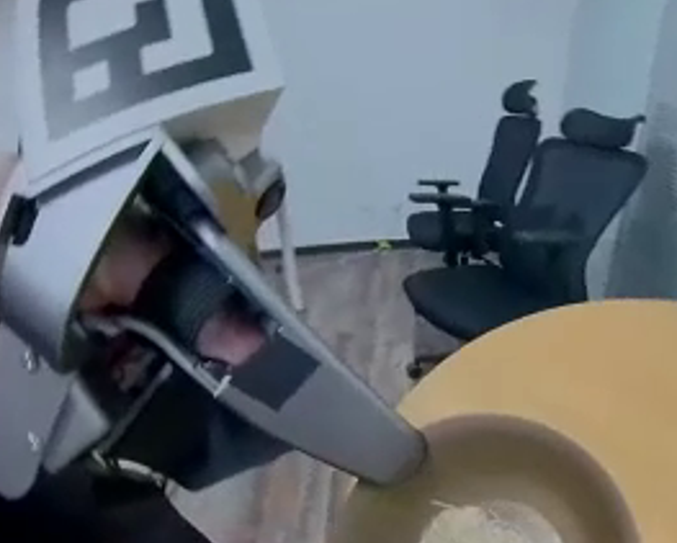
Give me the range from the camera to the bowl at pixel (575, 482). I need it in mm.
113 mm
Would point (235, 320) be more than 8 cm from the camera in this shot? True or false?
true
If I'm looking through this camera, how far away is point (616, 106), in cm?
180.0 cm
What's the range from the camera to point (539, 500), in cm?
12.0 cm
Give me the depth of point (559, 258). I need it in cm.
107.6 cm
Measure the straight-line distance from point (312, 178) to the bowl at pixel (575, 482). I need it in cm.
340.0 cm
